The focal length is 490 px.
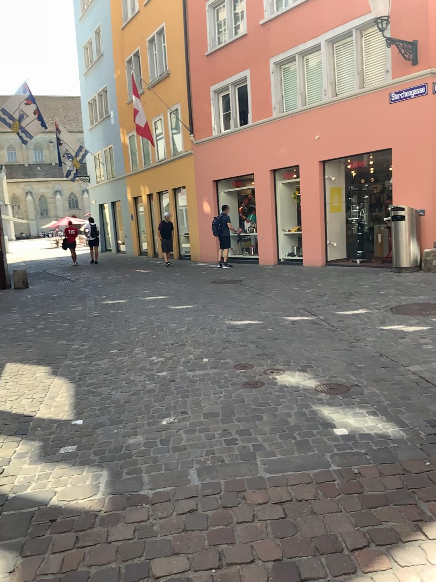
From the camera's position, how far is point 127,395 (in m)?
3.74

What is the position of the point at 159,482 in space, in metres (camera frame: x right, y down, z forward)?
(-0.30, 0.97, 2.44)

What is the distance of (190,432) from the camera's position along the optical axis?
9.80 ft

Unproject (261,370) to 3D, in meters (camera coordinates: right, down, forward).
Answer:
(0.36, 0.69, 4.12)

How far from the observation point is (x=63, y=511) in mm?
2279

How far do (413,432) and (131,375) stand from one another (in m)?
2.38

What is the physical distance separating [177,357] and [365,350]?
1.79 metres

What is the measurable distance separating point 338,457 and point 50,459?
164 centimetres

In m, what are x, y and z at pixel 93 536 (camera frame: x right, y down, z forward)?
(-0.54, 1.05, 2.06)

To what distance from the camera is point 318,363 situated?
4172mm

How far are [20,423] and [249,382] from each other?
5.62 feet

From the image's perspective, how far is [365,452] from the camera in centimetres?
261

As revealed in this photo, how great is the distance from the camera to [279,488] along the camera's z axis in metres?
2.31

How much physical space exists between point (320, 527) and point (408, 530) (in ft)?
1.15

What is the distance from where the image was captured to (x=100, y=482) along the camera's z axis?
2.50m

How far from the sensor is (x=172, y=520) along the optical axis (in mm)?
2115

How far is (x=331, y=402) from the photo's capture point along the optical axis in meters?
3.31
